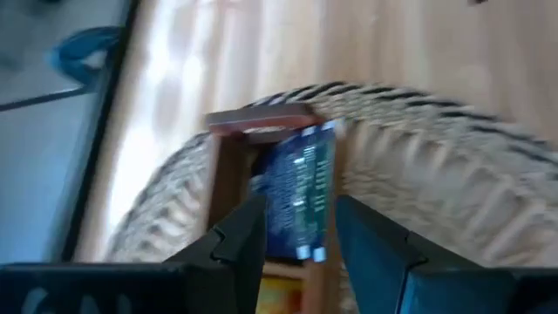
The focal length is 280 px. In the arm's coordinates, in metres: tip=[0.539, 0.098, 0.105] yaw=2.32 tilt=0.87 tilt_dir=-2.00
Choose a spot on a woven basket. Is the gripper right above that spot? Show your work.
Woven basket: at (448, 169)
Spot straight below the gripper: (330, 225)
Offset right in the image: about 0.063 m
Offset up in the image: about 0.037 m
Image right, in the arm's axes = (cos(yaw), sin(yaw)) = (cos(2.32), sin(2.32)) = (-0.681, 0.732)
Image up, in the arm's axes = (-sin(yaw), cos(yaw)) = (-0.732, -0.681)
Move = offset right * image right + offset up * image up = 0.063 * (-0.681, 0.732) + 0.037 * (-0.732, -0.681) = (-0.070, 0.021) m
Target = tip + move = (0.539, 0.098) + (-0.070, 0.021) = (0.469, 0.119) m
Distance to move = sqrt((-0.070)^2 + 0.021^2) = 0.073 m
Lined up (within 0.02 m)? 0.073 >= 0.02, so no
